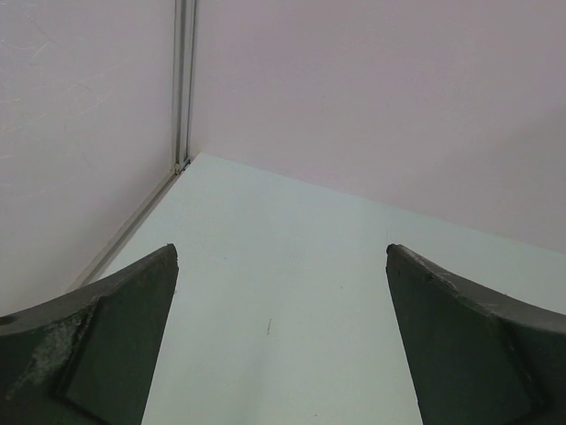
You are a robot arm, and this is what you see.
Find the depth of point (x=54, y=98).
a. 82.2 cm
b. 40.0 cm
b

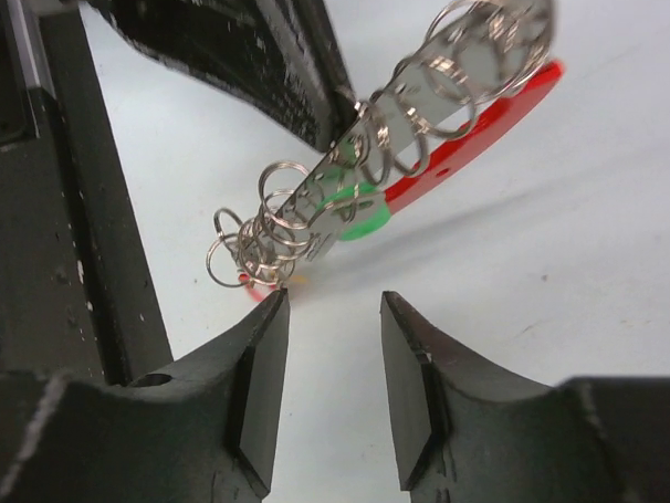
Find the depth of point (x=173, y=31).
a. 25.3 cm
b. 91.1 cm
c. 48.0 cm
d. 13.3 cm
d

